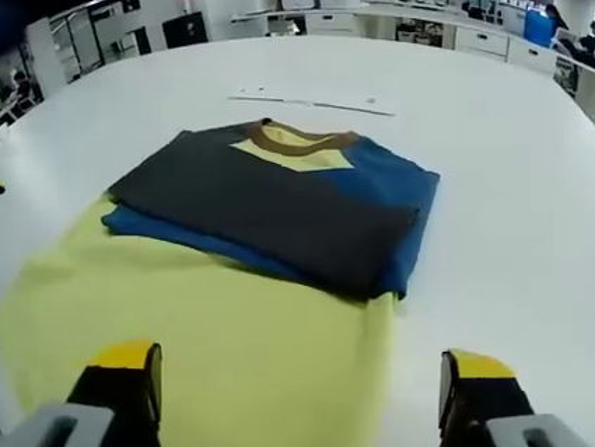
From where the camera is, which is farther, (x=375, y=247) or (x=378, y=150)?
(x=378, y=150)

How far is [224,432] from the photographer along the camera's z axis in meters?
0.133

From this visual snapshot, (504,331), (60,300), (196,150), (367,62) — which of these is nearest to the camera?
(504,331)

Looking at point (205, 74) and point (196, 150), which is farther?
point (205, 74)

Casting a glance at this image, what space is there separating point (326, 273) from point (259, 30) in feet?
10.544

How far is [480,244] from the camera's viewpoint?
209 mm

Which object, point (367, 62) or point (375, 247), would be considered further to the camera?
point (367, 62)

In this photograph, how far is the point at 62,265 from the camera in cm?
22.9

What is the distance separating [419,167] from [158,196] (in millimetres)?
270

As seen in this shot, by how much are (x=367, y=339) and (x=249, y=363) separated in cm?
7.2

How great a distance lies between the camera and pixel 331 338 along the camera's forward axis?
0.171 meters

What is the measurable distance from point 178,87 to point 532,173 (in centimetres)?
69.6

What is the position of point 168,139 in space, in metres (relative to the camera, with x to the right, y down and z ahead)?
(-0.190, -0.123, 0.394)

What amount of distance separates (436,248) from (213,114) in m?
0.386

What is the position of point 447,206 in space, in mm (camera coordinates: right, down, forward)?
(136, -14, 244)

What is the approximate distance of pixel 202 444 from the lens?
0.415 feet

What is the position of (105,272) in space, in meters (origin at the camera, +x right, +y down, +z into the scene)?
(-0.169, 0.045, 0.220)

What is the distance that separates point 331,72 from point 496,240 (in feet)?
1.559

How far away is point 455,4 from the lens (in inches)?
151.01

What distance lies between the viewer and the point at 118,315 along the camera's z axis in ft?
0.623

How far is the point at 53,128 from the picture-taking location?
59.7 cm

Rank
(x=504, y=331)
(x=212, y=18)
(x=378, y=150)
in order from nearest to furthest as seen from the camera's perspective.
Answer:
(x=504, y=331), (x=378, y=150), (x=212, y=18)

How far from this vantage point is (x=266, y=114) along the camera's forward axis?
412 mm
